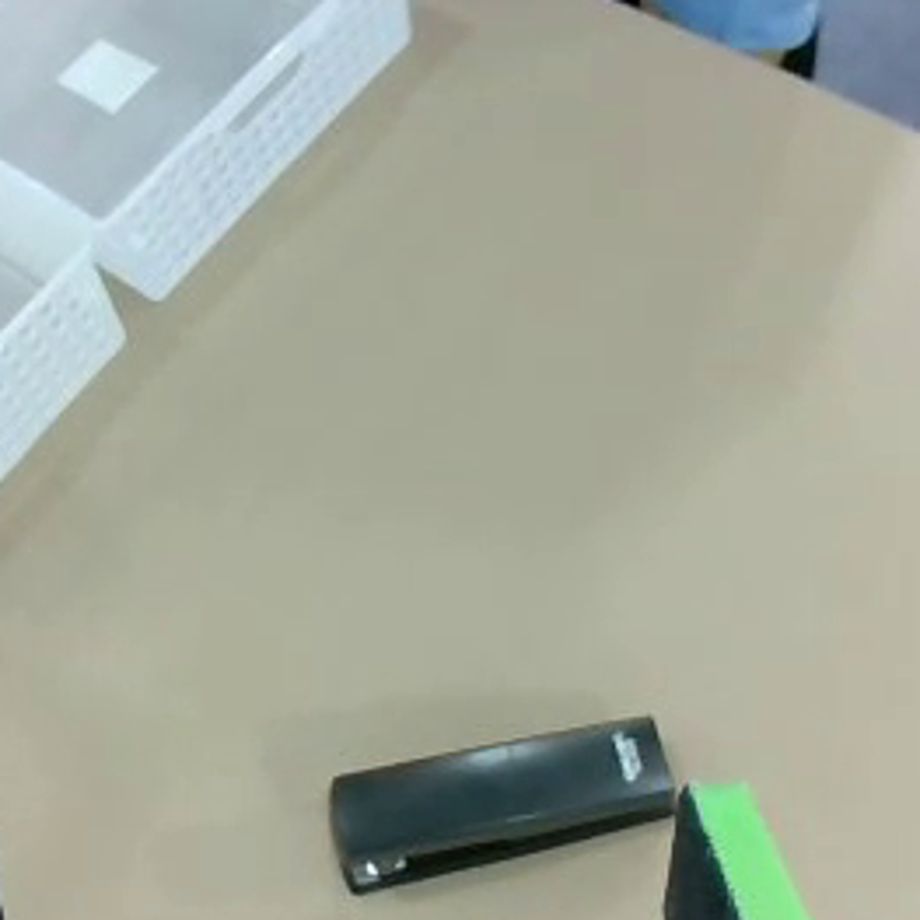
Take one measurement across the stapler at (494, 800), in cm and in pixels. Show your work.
Actual size ≈ 11.3 cm
Edges: (334, 838), (664, 761)
Apparent size = sqrt((664 - 334)^2 + (838 - 761)^2) = 339 px
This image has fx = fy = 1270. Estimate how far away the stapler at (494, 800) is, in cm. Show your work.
Distance = focal length * actual size / apparent size = 1270 * 11.3 / 339 = 42.3 cm
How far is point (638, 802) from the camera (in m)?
0.401
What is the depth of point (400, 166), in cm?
58.2
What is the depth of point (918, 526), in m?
0.448
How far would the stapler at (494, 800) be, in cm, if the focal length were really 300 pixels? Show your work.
Distance = focal length * actual size / apparent size = 300 * 11.3 / 339 = 10.0 cm
